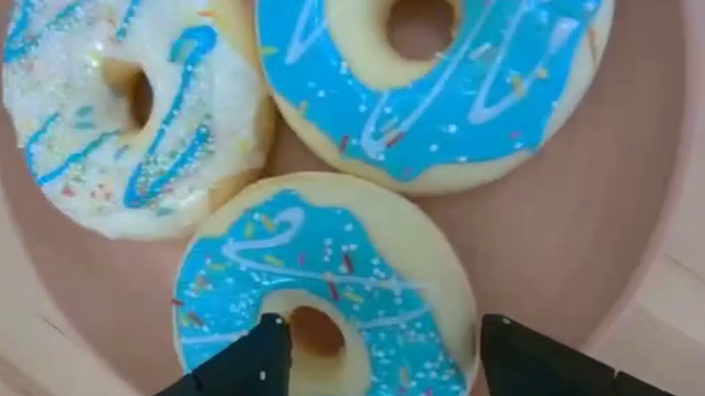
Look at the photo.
To shift a digital zoom from framing the plain blue-iced donut at 434,71 to framing the sprinkled blue donut at 321,335, which horizontal direction must the view pan in the image, right or left? Answer: left
Always grabbing the rightmost remaining item in view, which of the plain blue-iced donut at 434,71 or the sprinkled blue donut at 321,335 gets picked second? Answer: the sprinkled blue donut
